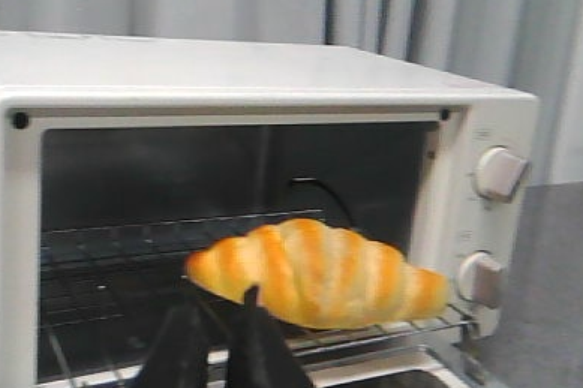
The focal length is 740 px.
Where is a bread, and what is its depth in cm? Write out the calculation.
Location: (325, 277)
Endpoints: (213, 244), (440, 312)
Span in the image = sqrt((440 - 213)^2 + (312 - 244)^2) = 237 px
Actual span ≈ 13.9 cm
Depth = focal length * actual span / span in the image = 740 * 13.9 / 237 = 43.4 cm
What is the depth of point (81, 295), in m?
0.51
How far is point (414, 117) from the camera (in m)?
0.44
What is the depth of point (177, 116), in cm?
37.0
